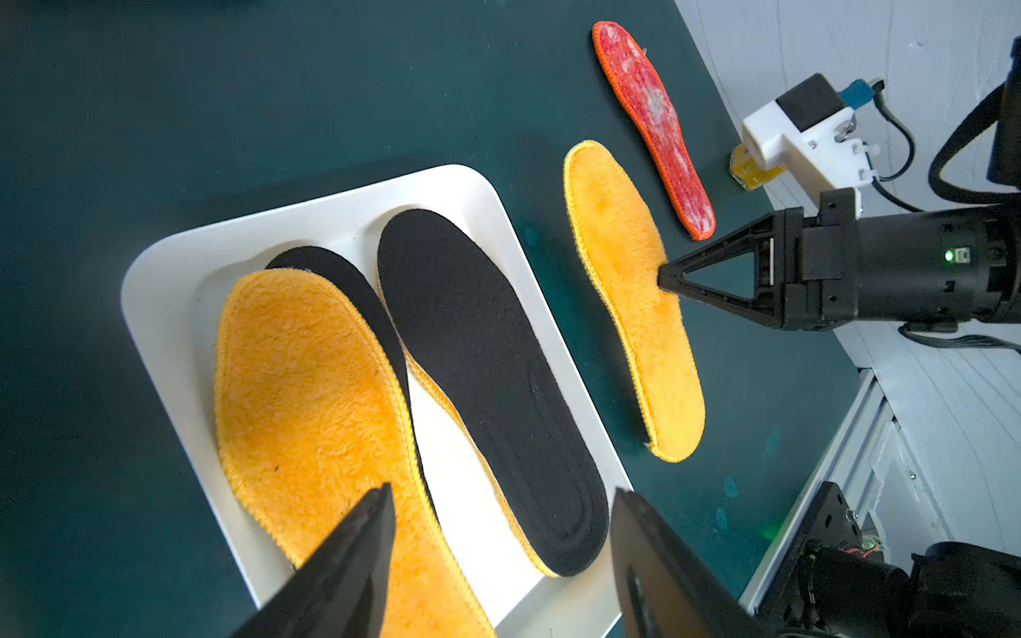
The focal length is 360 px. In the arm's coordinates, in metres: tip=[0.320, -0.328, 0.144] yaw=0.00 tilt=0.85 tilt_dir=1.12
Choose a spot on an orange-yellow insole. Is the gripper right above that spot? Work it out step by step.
Orange-yellow insole: pixel (309, 397)
Going straight down, the gripper lands at: (417, 466)
Gap right in the picture: about -0.053 m
Gap up in the picture: about 0.031 m
Picture right, in the arm's axes = (cos(yaw), sin(yaw)) = (cos(0.00), sin(0.00)) = (1.000, 0.000)
Picture up, in the arm's axes = (-sin(yaw), cos(yaw)) = (0.000, 1.000)
Move = gap right * picture right + gap up * picture up = -0.053 * (1.000, 0.000) + 0.031 * (0.000, 1.000) = (-0.053, 0.031) m
Goal = tip + move = (0.320, -0.328) + (-0.053, 0.031) = (0.267, -0.297) m
Distance to move = sqrt((-0.053)^2 + 0.031^2) = 0.061 m
Lined up (within 0.02 m)? 0.061 >= 0.02, so no
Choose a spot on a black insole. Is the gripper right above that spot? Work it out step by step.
Black insole: pixel (474, 360)
Going straight down, the gripper lands at: (417, 466)
Gap right in the picture: about 0.032 m
Gap up in the picture: about 0.054 m
Picture right, in the arm's axes = (cos(yaw), sin(yaw)) = (cos(0.00), sin(0.00)) = (1.000, 0.000)
Picture up, in the arm's axes = (-sin(yaw), cos(yaw)) = (0.000, 1.000)
Move = gap right * picture right + gap up * picture up = 0.032 * (1.000, 0.000) + 0.054 * (0.000, 1.000) = (0.032, 0.054) m
Goal = tip + move = (0.320, -0.328) + (0.032, 0.054) = (0.352, -0.274) m
Distance to move = sqrt(0.032^2 + 0.054^2) = 0.063 m
Lined up (within 0.02 m)? 0.063 >= 0.02, so no
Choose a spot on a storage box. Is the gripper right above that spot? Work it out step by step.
Storage box: pixel (166, 309)
Going straight down, the gripper lands at: (417, 466)
Gap right in the picture: about -0.114 m
Gap up in the picture: about 0.066 m
Picture right, in the arm's axes = (cos(yaw), sin(yaw)) = (cos(0.00), sin(0.00)) = (1.000, 0.000)
Picture up, in the arm's axes = (-sin(yaw), cos(yaw)) = (0.000, 1.000)
Move = gap right * picture right + gap up * picture up = -0.114 * (1.000, 0.000) + 0.066 * (0.000, 1.000) = (-0.114, 0.066) m
Goal = tip + move = (0.320, -0.328) + (-0.114, 0.066) = (0.206, -0.262) m
Distance to move = sqrt((-0.114)^2 + 0.066^2) = 0.132 m
Lined up (within 0.02 m)? 0.132 >= 0.02, so no
